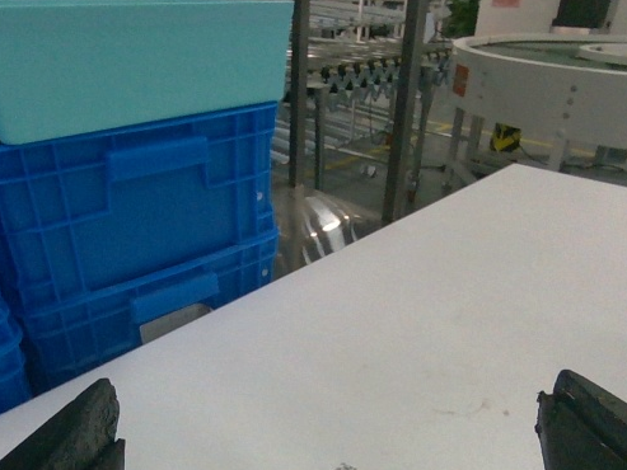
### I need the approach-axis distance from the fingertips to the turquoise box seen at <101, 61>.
Something like 15.3 inches.

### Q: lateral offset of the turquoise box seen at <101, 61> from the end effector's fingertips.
6.5 inches left, roughly.

